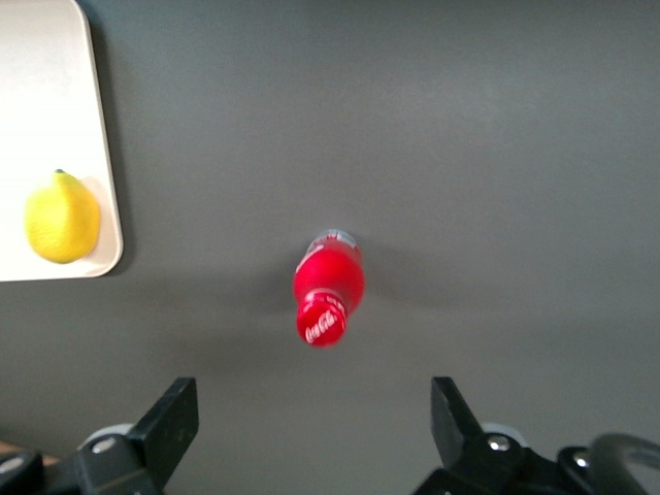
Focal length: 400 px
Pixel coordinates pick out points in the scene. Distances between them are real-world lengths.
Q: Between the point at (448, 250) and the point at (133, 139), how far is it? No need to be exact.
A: 31 cm
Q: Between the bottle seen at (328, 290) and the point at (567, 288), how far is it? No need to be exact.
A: 27 cm
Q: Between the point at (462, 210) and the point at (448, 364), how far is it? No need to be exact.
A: 15 cm
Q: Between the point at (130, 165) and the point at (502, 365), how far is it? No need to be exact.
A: 41 cm
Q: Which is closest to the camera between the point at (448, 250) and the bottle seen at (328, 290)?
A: the bottle seen at (328, 290)
